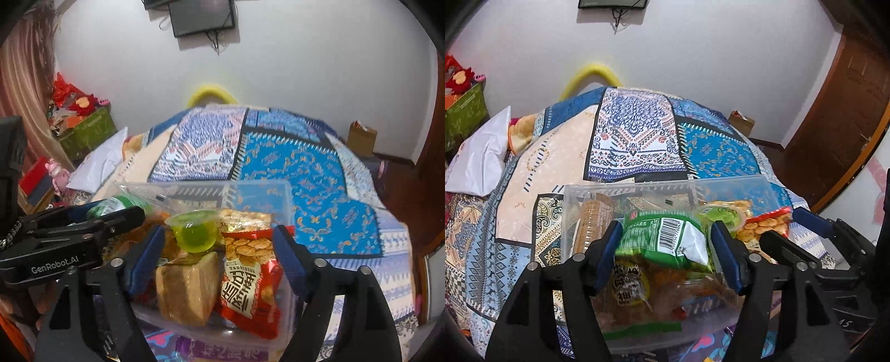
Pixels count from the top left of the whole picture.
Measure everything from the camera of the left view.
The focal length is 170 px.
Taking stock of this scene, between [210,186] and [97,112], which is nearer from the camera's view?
[210,186]

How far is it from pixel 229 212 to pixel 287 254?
12.2 centimetres

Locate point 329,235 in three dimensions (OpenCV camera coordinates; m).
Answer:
(0.151, 0.068, 0.189)

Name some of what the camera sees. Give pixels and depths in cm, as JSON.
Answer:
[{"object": "red cracker bag", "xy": [248, 281], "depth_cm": 12.8}]

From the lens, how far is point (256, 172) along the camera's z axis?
0.301 meters

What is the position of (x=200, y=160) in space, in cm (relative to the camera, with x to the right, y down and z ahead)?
(-3.5, -5.1, 34.4)

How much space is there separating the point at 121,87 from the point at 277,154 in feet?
4.851

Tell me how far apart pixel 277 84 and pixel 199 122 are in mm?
886

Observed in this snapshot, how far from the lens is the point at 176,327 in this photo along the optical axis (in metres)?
0.124

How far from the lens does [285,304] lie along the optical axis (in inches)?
3.99

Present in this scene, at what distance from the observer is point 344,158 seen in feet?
1.031

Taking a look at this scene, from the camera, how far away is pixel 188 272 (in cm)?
11.4

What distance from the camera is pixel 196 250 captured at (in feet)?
0.521

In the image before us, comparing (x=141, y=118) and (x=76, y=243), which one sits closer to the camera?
(x=76, y=243)

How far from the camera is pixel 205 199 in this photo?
26.8cm

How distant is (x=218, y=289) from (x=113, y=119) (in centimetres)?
179.4

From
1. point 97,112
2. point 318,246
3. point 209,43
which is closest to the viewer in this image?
point 318,246

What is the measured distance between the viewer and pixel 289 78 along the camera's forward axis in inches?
35.95
